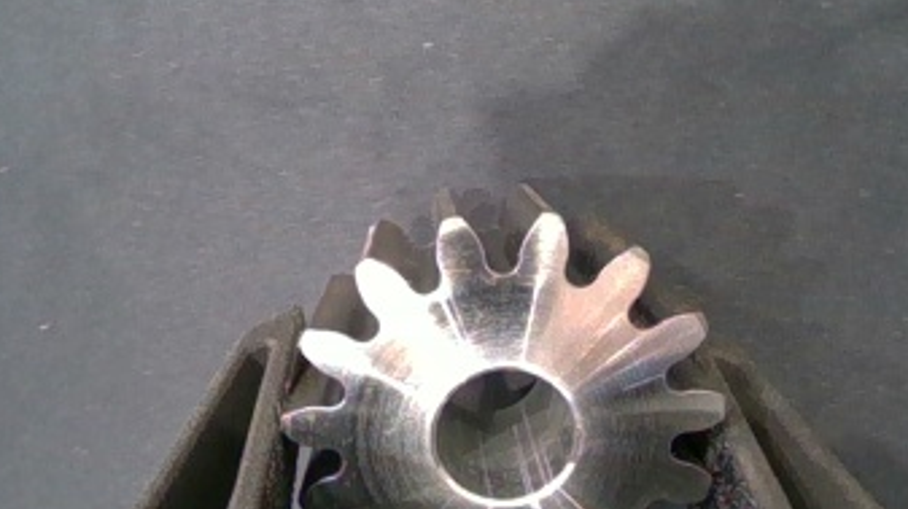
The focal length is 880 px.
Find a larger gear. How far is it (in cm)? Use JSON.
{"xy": [505, 424], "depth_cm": 10.9}
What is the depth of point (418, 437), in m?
0.097
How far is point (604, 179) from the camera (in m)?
0.132
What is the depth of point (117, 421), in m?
0.168
